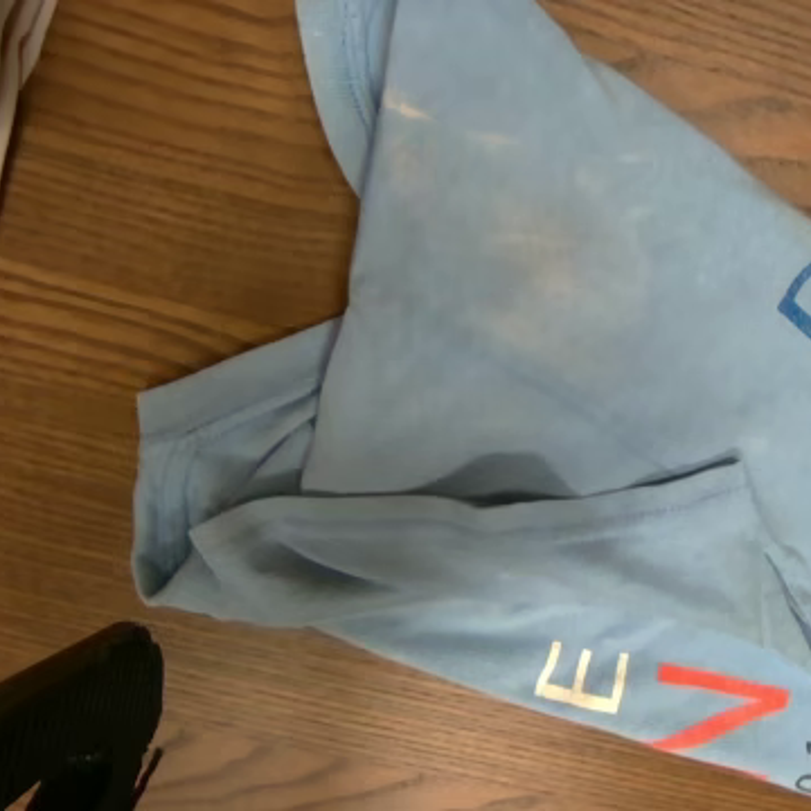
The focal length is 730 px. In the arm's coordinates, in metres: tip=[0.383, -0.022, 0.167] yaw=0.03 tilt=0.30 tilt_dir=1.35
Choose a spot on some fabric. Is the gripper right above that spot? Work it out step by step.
Fabric: pixel (631, 447)
Where the gripper would land: (472, 421)
Error right in the image ≈ 0.059 m
Error up in the image ≈ -0.010 m
Image right, in the arm's axes = (cos(yaw), sin(yaw)) = (cos(0.03), sin(0.03)) = (1.000, 0.030)
Image up, in the arm's axes = (-sin(yaw), cos(yaw)) = (-0.030, 1.000)
Move = error right * image right + error up * image up = 0.059 * (1.000, 0.030) + (-0.010) * (-0.030, 1.000) = (0.059, -0.008) m
Goal = tip + move = (0.383, -0.022) + (0.059, -0.008) = (0.442, -0.030) m
Distance to move = sqrt(0.059^2 + (-0.008)^2) = 0.060 m
Lined up (within 0.02 m)? 0.060 >= 0.02, so no
